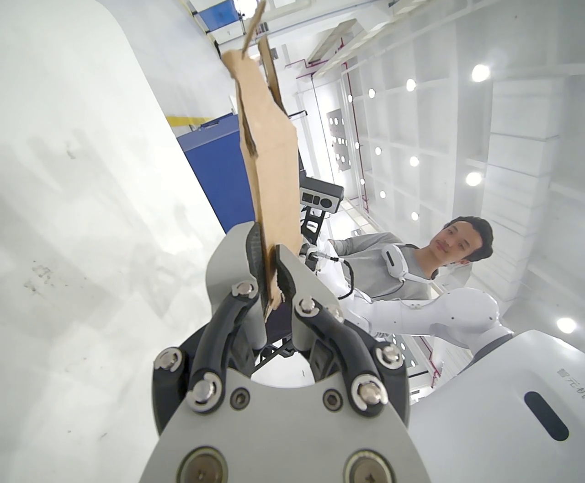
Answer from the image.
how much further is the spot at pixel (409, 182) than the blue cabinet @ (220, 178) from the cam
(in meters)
About 5.00 m
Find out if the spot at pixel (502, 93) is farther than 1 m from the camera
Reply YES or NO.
YES
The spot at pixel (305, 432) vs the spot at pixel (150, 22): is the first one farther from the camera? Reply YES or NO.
NO
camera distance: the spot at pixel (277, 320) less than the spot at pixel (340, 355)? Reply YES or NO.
NO
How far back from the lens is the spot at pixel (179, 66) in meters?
About 2.57 m
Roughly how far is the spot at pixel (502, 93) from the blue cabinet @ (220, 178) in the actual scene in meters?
About 5.00 m
